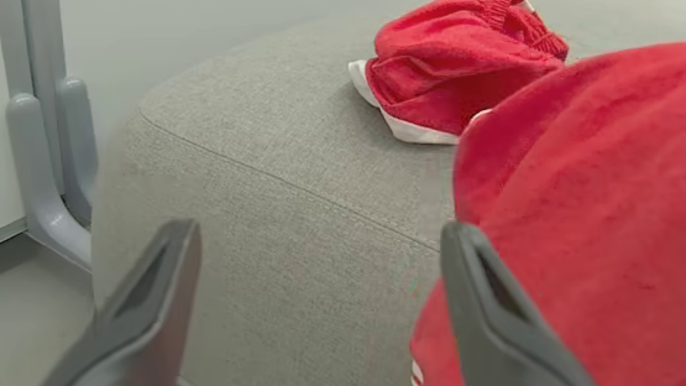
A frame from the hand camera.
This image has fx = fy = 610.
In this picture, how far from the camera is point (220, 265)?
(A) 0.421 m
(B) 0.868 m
A
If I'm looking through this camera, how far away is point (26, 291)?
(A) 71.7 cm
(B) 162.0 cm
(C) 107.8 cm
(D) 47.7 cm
A
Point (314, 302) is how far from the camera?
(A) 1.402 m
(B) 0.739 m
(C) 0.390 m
C
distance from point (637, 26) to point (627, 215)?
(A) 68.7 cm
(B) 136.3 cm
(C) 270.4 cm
A
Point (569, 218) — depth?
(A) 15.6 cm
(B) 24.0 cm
A
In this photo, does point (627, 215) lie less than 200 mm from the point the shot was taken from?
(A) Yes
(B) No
A
